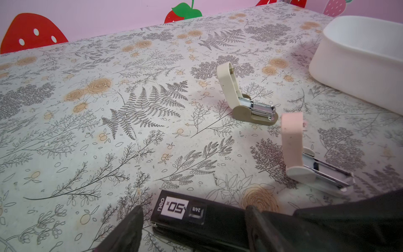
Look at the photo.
- For alignment with the white tray at <359, 72>, what lateral step should the arm take (millimetres)?
- 249 mm right to line up with the white tray at <359, 72>.
- How far the fingers are from the tiny beige stapler at <251, 106> (millimetres)?
- 161 mm from the fingertips.
- How much further along its pointing direction must the tool tip go to reach the level of the white tray at <359, 72> (millimetres)?
- 162 mm forward.
